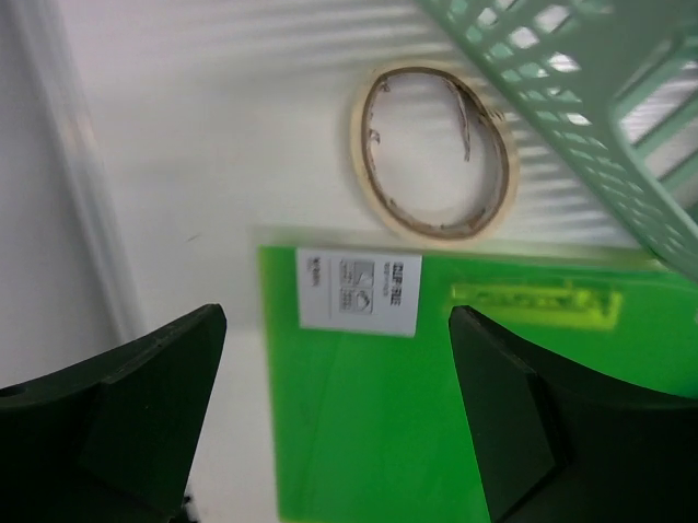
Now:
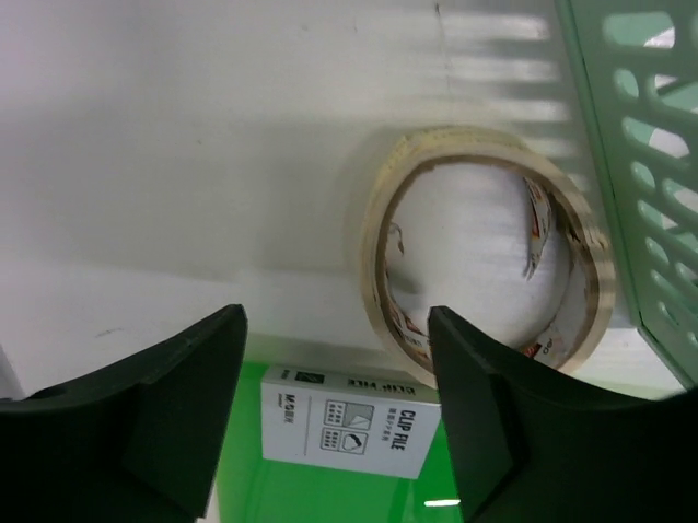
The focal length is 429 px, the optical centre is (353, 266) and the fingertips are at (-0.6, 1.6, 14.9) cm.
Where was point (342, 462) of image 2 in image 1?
[358, 323]
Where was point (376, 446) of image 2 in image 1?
[380, 304]
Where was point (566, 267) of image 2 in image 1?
[490, 148]
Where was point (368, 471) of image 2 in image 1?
[378, 331]
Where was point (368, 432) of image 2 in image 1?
[372, 289]
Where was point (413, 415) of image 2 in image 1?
[402, 267]
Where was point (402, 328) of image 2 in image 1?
[387, 200]
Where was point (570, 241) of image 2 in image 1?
[483, 121]
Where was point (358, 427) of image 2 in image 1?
[365, 284]
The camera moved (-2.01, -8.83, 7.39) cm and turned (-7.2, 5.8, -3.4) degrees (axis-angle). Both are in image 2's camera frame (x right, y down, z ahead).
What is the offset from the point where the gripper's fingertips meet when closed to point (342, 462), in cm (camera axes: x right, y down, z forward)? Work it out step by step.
Match in image 1: (358, 323)
Lens distortion: small
Corrected for the turn = (358, 323) rotated by (7.2, -5.8, 3.4) degrees = (313, 268)
Parallax in y = 268 - 462 = -194 px
Pixels from centre = 268 - 266 = 2 px
Depth = (focal length * move down - pixels from centre * move ahead) / parallax = (429 * (-8.83) - 2 * 7.39) / (-194) = (-3788.07 - 14.78) / (-194) = -3802.85 / (-194) = 19.6 cm
Right of the camera = (x - centre x) * depth / focal length = (342 - 353) * 19.6 / 429 = -0.5 cm
Down from the camera = (y - centre y) * depth / focal length = (462 - 266) * 19.6 / 429 = 9.0 cm
Offset = (right, down, depth) - fingertips = (-0.5, 9.0, 19.6) - (-0.6, 1.6, 14.9) = (0.1, 7.4, 4.7) cm
If I closed now, would that point be between the fingertips? no
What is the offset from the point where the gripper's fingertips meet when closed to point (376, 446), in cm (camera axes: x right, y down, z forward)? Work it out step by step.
Match in image 1: (380, 304)
Lens distortion: small
Corrected for the turn = (380, 304) rotated by (7.2, -5.8, 3.4) degrees = (336, 250)
Parallax in y = 250 - 446 = -196 px
Pixels from centre = 250 - 266 = -16 px
Depth = (focal length * move down - pixels from centre * move ahead) / parallax = (429 * (-8.83) - (-16) * 7.39) / (-196) = (-3788.07 - (-118.24)) / (-196) = -3669.83 / (-196) = 18.7 cm
Right of the camera = (x - centre x) * depth / focal length = (376 - 353) * 18.7 / 429 = 1.0 cm
Down from the camera = (y - centre y) * depth / focal length = (446 - 266) * 18.7 / 429 = 7.8 cm
Offset = (right, down, depth) - fingertips = (1.0, 7.8, 18.7) - (-0.6, 1.6, 14.9) = (1.6, 6.2, 3.8) cm
If I closed now, would that point be between the fingertips? no
